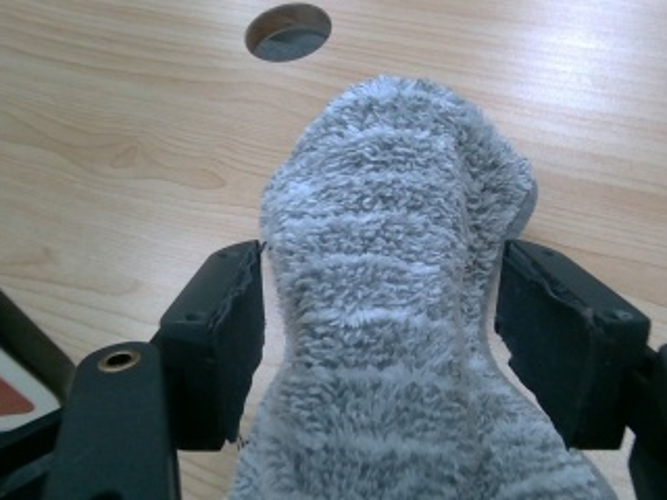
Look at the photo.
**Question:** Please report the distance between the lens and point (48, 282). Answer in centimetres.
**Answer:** 19.9

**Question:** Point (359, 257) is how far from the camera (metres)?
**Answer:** 0.085

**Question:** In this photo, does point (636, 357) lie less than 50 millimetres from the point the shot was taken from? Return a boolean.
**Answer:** False

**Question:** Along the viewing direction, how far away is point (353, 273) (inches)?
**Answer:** 3.3

